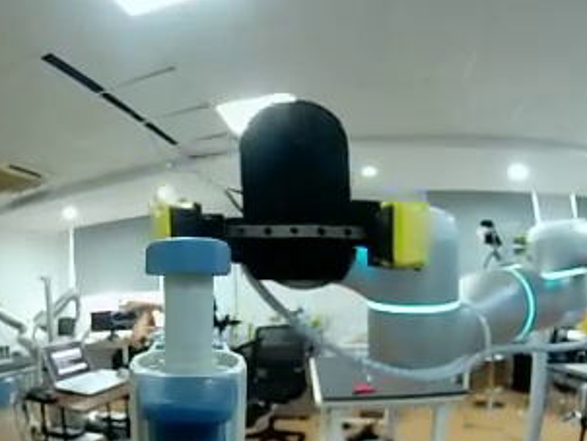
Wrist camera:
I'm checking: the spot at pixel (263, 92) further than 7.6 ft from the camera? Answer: yes
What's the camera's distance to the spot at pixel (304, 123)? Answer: approx. 0.8 ft
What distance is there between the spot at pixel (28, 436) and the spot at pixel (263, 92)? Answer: approx. 10.6 ft
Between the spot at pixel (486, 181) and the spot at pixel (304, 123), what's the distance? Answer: approx. 17.1 ft
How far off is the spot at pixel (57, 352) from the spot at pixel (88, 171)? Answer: approx. 8.4 ft
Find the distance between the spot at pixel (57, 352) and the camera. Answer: approx. 6.3 ft
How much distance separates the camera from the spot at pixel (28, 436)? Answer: approx. 7.9 ft
